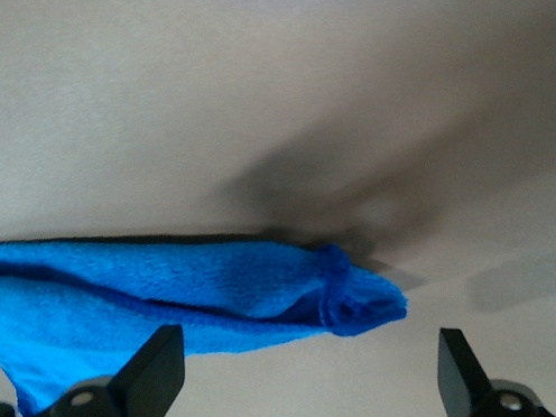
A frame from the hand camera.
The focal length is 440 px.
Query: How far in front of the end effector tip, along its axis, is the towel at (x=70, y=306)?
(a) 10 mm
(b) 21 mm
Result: b
